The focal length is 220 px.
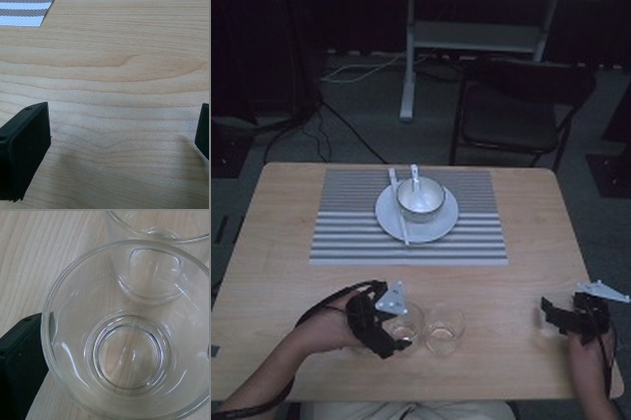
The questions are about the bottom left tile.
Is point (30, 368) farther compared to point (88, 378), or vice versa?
point (88, 378)

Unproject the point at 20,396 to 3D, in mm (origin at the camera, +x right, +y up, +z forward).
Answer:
(-28, -27, 74)

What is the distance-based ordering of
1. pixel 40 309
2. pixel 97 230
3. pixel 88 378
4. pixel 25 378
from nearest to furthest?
pixel 25 378
pixel 88 378
pixel 40 309
pixel 97 230

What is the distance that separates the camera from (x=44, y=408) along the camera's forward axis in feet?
0.52

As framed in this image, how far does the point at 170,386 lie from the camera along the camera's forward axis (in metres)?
0.14

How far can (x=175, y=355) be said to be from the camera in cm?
14.5

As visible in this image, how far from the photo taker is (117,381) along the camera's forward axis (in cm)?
15.2

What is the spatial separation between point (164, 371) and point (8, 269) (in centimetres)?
15.7

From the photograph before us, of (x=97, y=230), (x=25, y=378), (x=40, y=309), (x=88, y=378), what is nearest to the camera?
(x=25, y=378)

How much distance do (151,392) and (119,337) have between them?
0.04 m

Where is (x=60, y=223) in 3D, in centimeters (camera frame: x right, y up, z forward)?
(-4.2, 8.7, 21.1)

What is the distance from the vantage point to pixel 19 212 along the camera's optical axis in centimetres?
21.9

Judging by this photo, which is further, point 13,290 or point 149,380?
point 13,290

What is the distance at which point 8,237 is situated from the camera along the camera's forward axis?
0.21 m

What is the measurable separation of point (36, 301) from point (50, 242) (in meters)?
0.06

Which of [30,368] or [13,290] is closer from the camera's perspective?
[30,368]

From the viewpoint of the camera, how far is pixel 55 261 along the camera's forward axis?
0.20 meters

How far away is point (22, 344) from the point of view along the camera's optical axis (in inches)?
2.98

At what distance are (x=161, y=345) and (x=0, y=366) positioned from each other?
0.380 feet

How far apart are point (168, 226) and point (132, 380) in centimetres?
13.8

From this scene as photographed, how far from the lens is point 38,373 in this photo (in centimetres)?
8.8

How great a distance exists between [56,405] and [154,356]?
0.08m

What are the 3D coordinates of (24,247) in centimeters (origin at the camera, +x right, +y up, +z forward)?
(-7.3, 6.2, 20.5)
